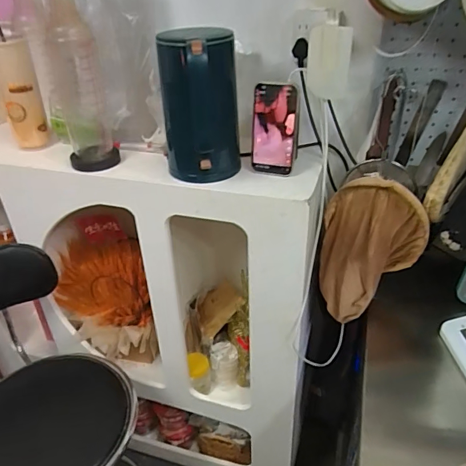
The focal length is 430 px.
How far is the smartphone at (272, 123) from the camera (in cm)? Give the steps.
Opposite edges: (276, 83), (273, 174)
True span across the line of sight ≈ 15.9 cm
Apparent span = √((276 - 273)² + (174 - 83)²) = 91 px
Depth = focal length × true span / apparent span = 430 × 15.9 / 91 = 75.1 cm
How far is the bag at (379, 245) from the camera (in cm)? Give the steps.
Opposite edges: (359, 178), (358, 317)
True span across the line of sight ≈ 25.9 cm
Apparent span = √((359 - 358)² + (317 - 178)²) = 139 px
Depth = focal length × true span / apparent span = 430 × 25.9 / 139 = 80.1 cm
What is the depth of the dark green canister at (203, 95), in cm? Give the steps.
Opposite edges: (194, 27), (202, 183)
True span across the line of sight ≈ 27.0 cm
Apparent span = √((202 - 194)² + (183 - 27)²) = 156 px
Depth = focal length × true span / apparent span = 430 × 27.0 / 156 = 74.4 cm
